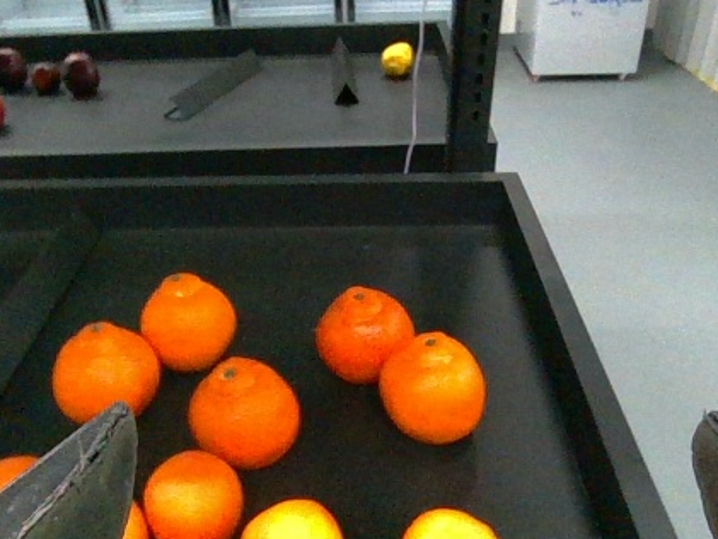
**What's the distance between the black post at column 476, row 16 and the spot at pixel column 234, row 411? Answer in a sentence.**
The distance is about 0.581 metres.

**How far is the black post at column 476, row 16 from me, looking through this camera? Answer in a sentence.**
It's 0.857 metres away.

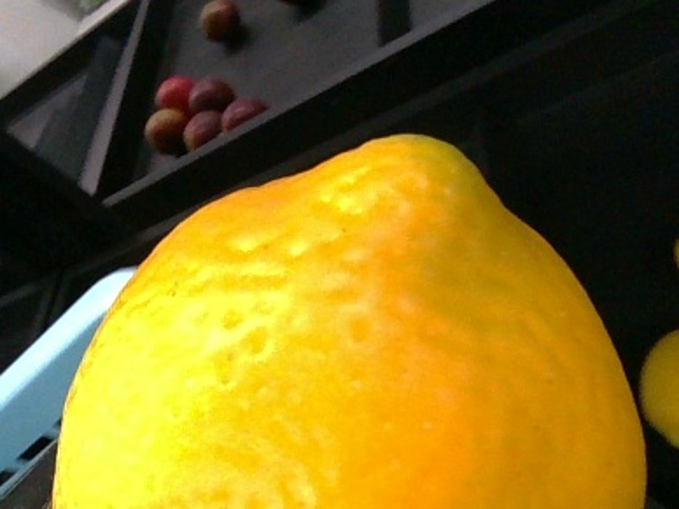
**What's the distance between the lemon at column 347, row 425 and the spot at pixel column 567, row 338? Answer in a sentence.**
The distance is about 0.025 metres.

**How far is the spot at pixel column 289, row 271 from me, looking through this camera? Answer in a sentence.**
It's 0.064 metres away.

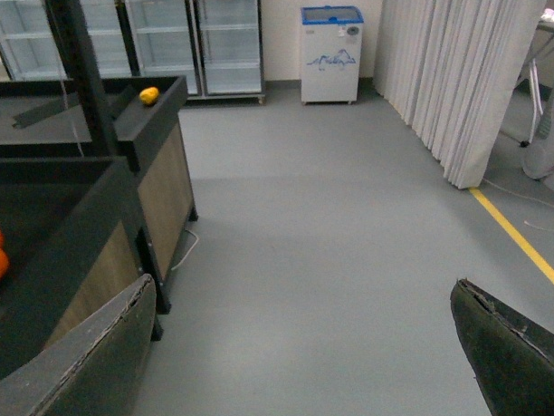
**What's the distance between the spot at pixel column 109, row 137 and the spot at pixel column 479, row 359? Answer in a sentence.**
The distance is about 0.988 metres.

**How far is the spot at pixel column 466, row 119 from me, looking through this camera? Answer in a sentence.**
It's 1.952 metres away.

